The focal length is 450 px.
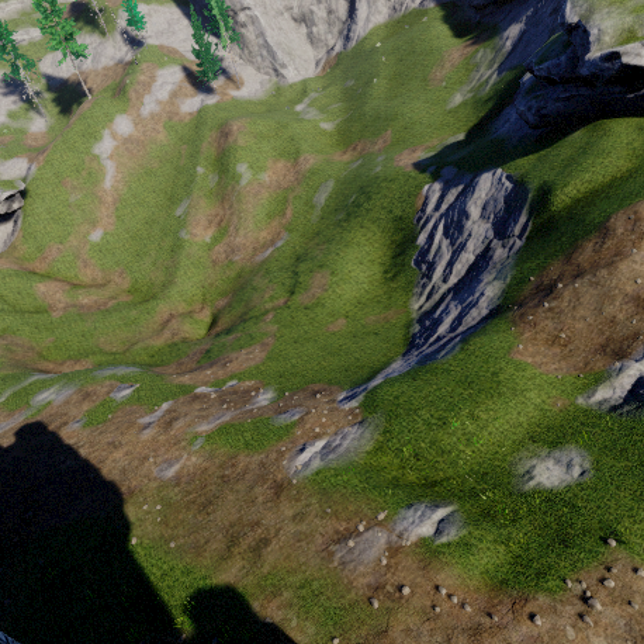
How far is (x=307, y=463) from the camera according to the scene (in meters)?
21.0

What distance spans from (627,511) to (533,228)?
19.8 m

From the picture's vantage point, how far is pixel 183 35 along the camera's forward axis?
74.8m

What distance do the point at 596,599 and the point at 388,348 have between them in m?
20.4

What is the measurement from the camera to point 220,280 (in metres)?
51.4

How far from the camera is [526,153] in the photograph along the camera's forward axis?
33800 millimetres

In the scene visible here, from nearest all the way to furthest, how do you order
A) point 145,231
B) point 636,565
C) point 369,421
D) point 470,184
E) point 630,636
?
1. point 630,636
2. point 636,565
3. point 369,421
4. point 470,184
5. point 145,231

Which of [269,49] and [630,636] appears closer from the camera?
[630,636]

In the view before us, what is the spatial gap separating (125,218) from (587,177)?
5196 cm

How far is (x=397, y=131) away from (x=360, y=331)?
29.3m

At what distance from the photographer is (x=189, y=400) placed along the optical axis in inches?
1159

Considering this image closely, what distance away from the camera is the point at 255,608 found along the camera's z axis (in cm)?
1535

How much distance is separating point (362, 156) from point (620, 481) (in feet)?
151

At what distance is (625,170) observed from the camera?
27229 millimetres

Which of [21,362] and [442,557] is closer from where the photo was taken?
[442,557]

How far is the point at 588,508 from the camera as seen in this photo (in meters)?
15.2

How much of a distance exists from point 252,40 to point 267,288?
48207 millimetres

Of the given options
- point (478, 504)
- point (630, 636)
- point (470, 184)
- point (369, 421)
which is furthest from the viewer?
point (470, 184)

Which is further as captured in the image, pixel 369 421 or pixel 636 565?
pixel 369 421

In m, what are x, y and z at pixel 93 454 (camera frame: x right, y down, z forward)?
(-13.54, 7.91, 25.72)

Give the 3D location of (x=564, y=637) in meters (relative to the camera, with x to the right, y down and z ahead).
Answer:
(6.72, 8.79, 12.05)

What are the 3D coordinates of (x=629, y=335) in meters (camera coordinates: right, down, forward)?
(13.81, 0.68, 20.66)

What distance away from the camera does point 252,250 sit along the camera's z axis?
5201cm
